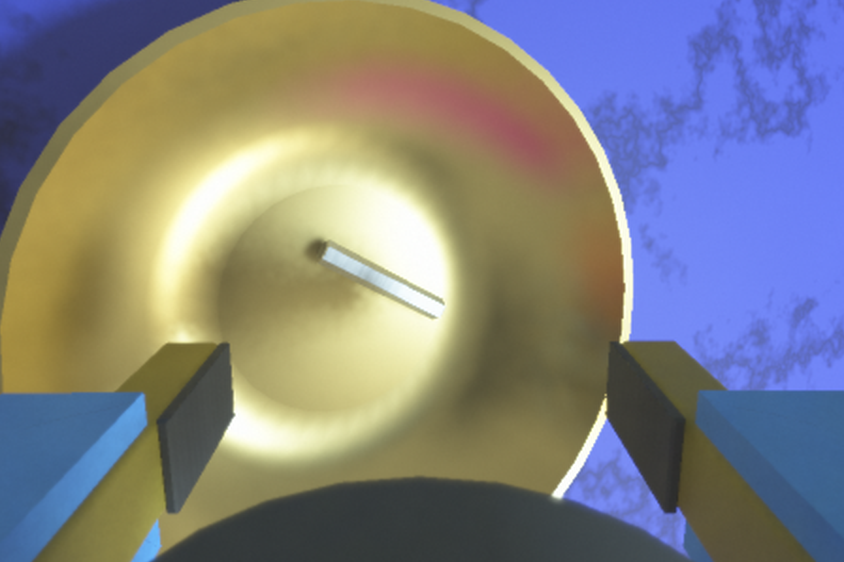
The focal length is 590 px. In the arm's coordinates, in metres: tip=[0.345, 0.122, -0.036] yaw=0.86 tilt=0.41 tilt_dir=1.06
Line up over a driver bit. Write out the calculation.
Driver bit: at (379, 280)
Spot straight below the gripper: (351, 319)
Error right in the image ≈ 0.007 m
Error up in the image ≈ 0.012 m
Image right, in the arm's axes = (cos(yaw), sin(yaw)) = (cos(0.86), sin(0.86)) = (0.652, 0.758)
Image up, in the arm's axes = (-sin(yaw), cos(yaw)) = (-0.758, 0.652)
Move = error right × image right + error up × image up = 0.007 × (0.652, 0.758) + 0.012 × (-0.758, 0.652) = (-0.005, 0.013) m
Goal = tip + move = (0.345, 0.122) + (-0.005, 0.013) = (0.340, 0.135) m
Length of the move = √((-0.005)² + 0.013²) = 0.014 m
Lined up already (within 0.02 m)? 0.014 < 0.02, so yes
